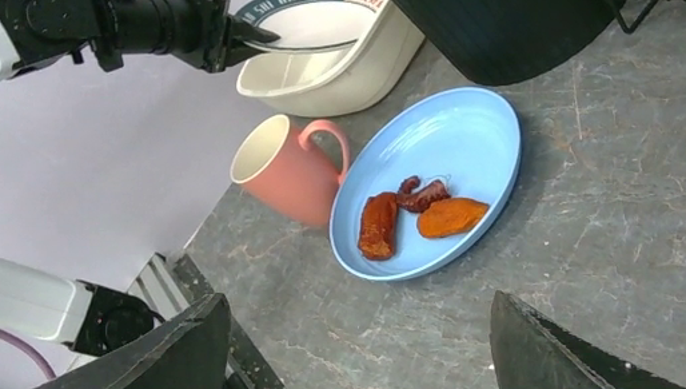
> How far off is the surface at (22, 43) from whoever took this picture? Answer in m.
About 0.490 metres.
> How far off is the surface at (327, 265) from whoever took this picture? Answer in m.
About 0.566 metres.
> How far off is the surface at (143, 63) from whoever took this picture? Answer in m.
About 0.803 metres.
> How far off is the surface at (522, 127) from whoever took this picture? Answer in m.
About 0.490 metres.
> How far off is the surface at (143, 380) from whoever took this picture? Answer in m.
About 0.090 metres.
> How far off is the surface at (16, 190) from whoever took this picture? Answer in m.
About 0.763 metres.
